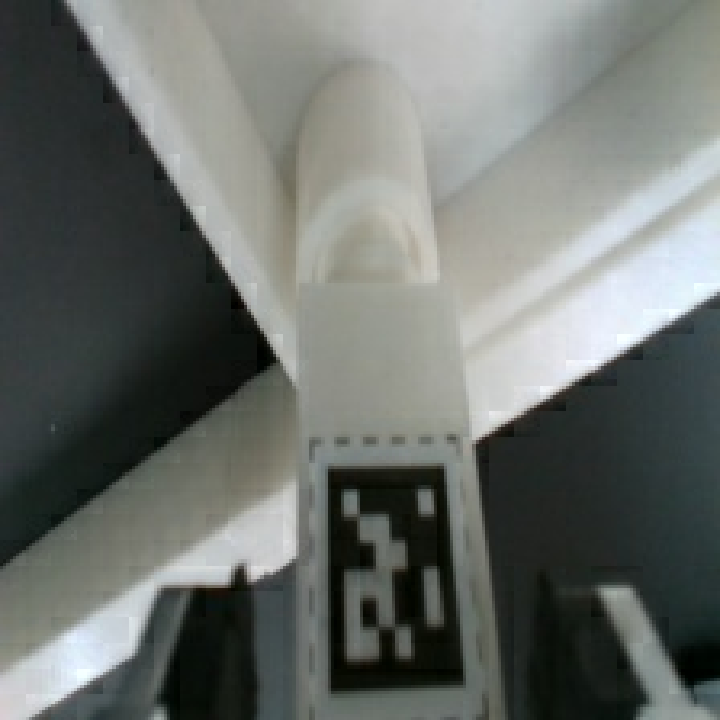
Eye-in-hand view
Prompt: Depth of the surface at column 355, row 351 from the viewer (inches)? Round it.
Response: 4 inches.

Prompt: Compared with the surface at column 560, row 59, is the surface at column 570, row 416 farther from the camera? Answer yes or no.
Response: Yes.

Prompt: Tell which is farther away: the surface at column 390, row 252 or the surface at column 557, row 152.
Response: The surface at column 557, row 152.

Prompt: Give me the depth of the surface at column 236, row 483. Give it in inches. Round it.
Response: 6 inches.

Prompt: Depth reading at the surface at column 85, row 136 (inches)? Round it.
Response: 5 inches.

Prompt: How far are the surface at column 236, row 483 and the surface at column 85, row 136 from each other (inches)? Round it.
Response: 3 inches.

